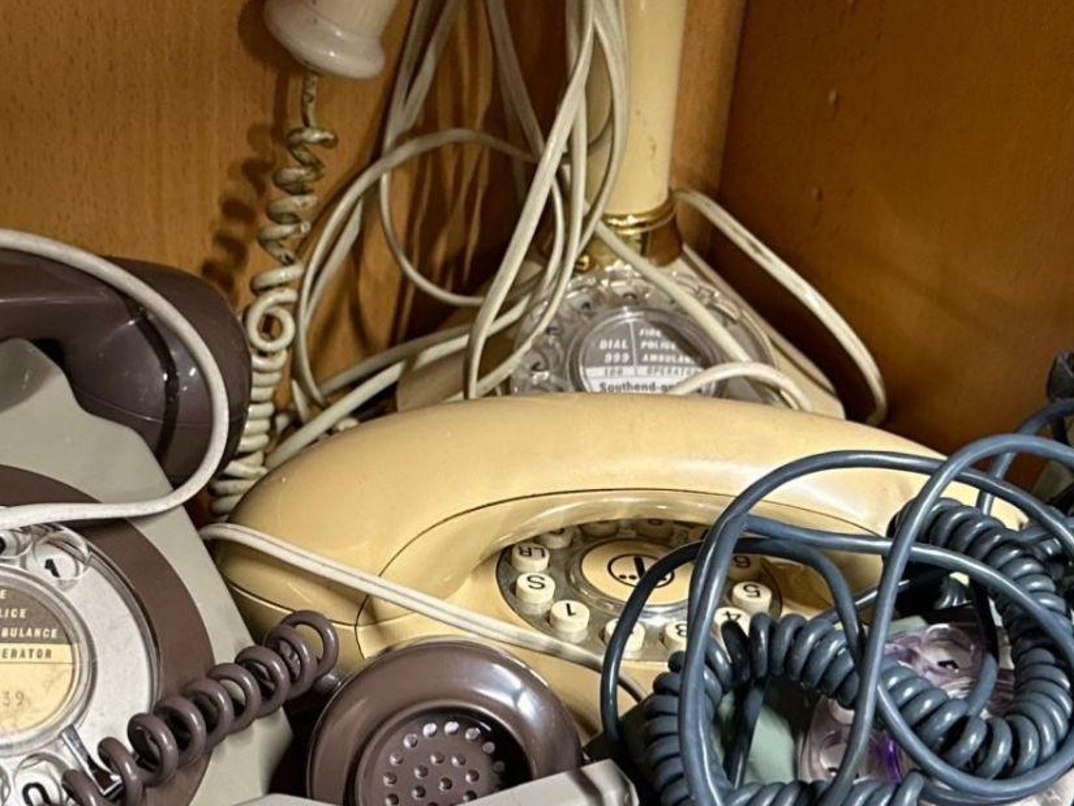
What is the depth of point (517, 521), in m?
0.732
